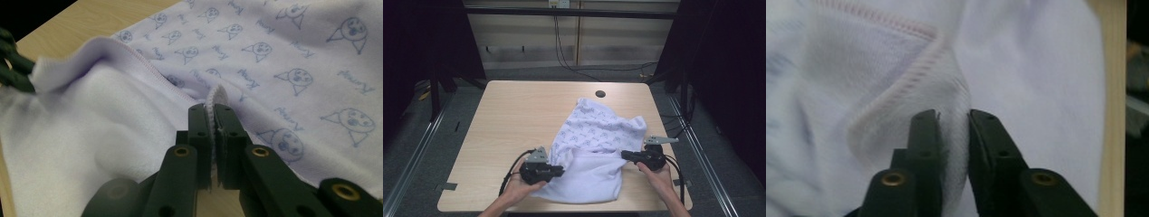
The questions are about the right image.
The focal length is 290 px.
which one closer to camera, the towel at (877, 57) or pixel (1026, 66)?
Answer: towel at (877, 57)
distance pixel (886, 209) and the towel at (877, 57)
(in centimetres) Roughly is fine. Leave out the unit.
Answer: 7
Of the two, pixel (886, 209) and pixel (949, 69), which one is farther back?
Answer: pixel (949, 69)
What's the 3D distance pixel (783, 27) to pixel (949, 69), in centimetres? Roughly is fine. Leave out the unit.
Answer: 14
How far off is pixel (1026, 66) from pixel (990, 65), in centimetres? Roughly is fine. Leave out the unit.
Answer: 3
